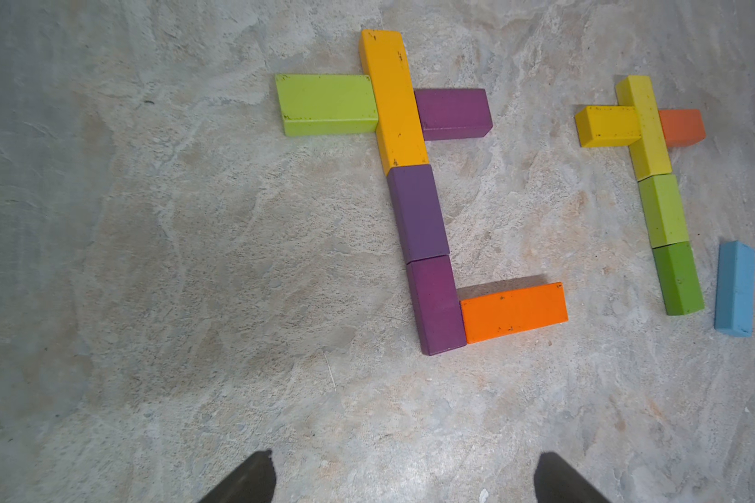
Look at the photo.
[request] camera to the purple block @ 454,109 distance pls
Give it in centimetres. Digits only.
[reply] 21.8
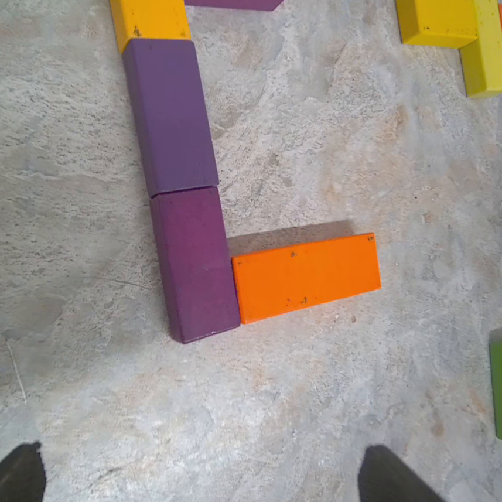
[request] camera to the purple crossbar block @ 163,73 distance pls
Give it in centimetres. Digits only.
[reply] 16.1
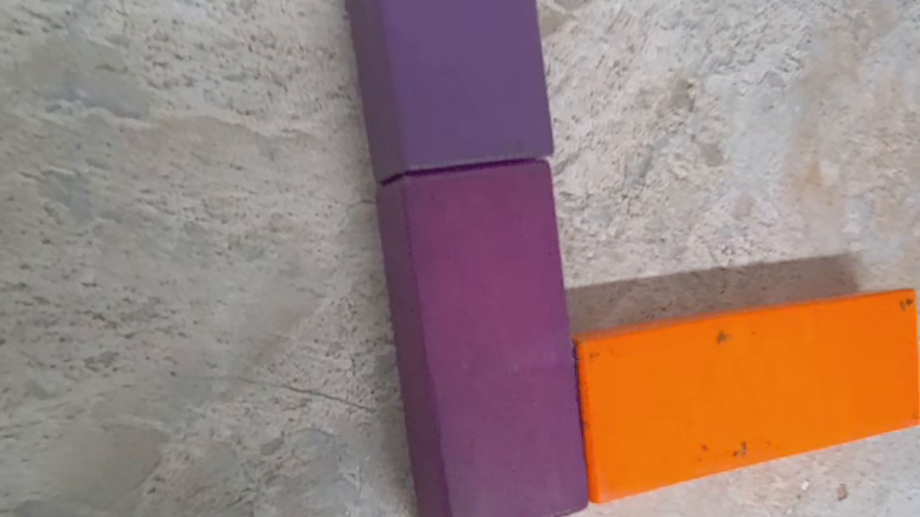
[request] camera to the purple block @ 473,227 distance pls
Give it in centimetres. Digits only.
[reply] 13.7
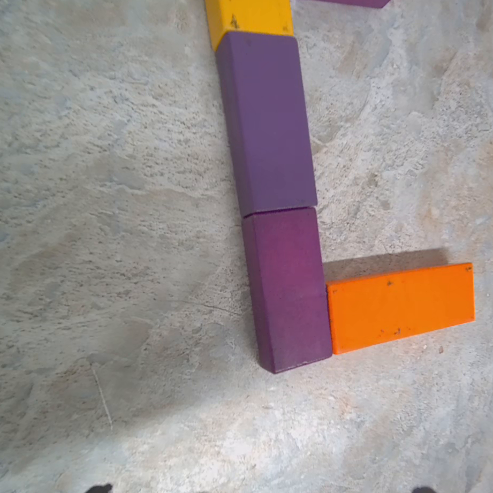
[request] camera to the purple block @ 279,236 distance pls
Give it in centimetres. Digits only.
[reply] 13.7
